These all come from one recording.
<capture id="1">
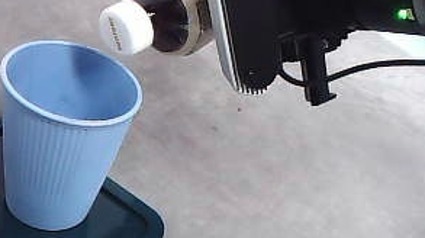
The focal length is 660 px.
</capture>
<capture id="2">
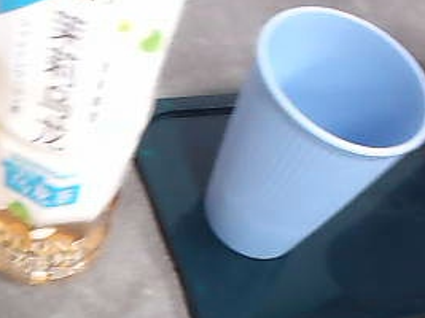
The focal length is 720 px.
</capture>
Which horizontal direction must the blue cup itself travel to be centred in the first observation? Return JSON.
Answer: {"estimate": "right"}
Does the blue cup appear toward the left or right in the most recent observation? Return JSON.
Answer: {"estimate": "right"}
